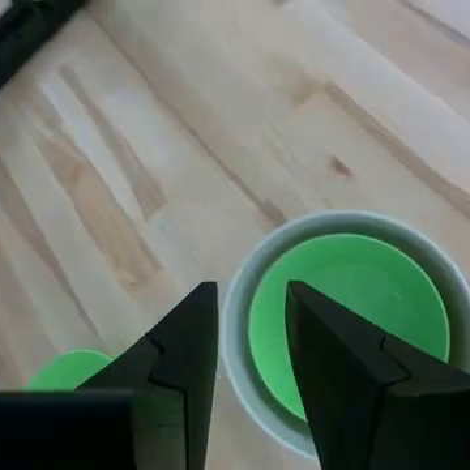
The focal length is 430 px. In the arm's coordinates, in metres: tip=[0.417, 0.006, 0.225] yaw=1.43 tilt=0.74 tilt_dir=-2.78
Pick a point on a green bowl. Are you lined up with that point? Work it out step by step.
Green bowl: pixel (355, 268)
Spot straight below the gripper: (359, 337)
Error right in the image ≈ 0.003 m
Error up in the image ≈ 0.049 m
Image right, in the arm's axes = (cos(yaw), sin(yaw)) = (cos(1.43), sin(1.43)) = (0.140, 0.990)
Image up, in the arm's axes = (-sin(yaw), cos(yaw)) = (-0.990, 0.140)
Move = error right × image right + error up × image up = 0.003 × (0.140, 0.990) + 0.049 × (-0.990, 0.140) = (-0.048, 0.010) m
Goal = tip + move = (0.417, 0.006) + (-0.048, 0.010) = (0.369, 0.016) m
Distance to move = √((-0.048)² + 0.010²) = 0.049 m
Lined up (within 0.02 m)? 0.049 ≥ 0.02, so no
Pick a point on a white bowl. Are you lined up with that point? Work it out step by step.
White bowl: pixel (327, 222)
Spot straight below the gripper: (359, 337)
Error right in the image ≈ -0.008 m
Error up in the image ≈ 0.071 m
Image right, in the arm's axes = (cos(yaw), sin(yaw)) = (cos(1.43), sin(1.43)) = (0.140, 0.990)
Image up, in the arm's axes = (-sin(yaw), cos(yaw)) = (-0.990, 0.140)
Move = error right × image right + error up × image up = -0.008 × (0.140, 0.990) + 0.071 × (-0.990, 0.140) = (-0.071, 0.002) m
Goal = tip + move = (0.417, 0.006) + (-0.071, 0.002) = (0.346, 0.008) m
Distance to move = √((-0.071)² + 0.002²) = 0.071 m
Lined up (within 0.02 m)? 0.071 ≥ 0.02, so no
